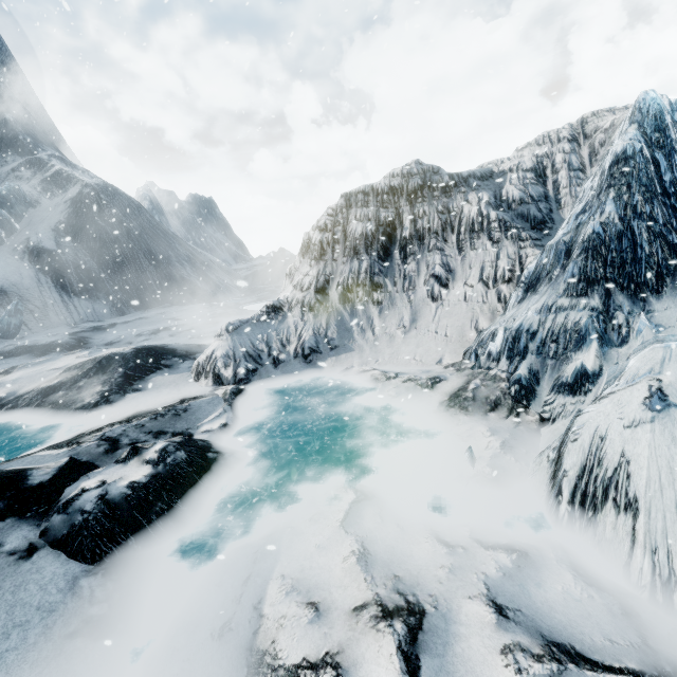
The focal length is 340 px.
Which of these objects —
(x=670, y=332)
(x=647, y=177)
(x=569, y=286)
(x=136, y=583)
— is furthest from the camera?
(x=647, y=177)

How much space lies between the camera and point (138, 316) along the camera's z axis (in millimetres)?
21859

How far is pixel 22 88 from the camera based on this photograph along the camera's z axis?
39.6 metres

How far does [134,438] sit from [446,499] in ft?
15.6

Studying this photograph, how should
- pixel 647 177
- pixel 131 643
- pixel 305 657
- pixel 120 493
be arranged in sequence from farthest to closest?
pixel 647 177 → pixel 120 493 → pixel 131 643 → pixel 305 657

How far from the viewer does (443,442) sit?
15.7ft

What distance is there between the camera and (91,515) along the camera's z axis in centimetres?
359

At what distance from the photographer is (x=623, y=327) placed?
5254 mm

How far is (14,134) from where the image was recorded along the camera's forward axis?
3228cm

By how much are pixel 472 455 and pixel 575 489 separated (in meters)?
1.14

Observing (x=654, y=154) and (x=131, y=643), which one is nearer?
(x=131, y=643)

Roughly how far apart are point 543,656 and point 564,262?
21.9 feet

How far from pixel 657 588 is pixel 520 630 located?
1252 mm

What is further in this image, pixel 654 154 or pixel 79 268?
pixel 79 268

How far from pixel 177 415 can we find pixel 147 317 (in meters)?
16.5

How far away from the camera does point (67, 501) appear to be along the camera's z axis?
3699mm

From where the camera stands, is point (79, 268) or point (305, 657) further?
point (79, 268)

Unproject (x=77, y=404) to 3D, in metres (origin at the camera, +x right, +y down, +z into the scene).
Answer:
(-6.00, 1.52, 7.79)

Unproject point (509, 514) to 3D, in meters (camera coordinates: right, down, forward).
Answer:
(1.78, 1.84, 3.53)

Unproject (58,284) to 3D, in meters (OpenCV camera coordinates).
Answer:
(-18.25, -3.55, 22.08)

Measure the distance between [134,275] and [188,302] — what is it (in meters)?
4.13

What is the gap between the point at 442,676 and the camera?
6.58ft

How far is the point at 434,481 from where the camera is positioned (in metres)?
4.09
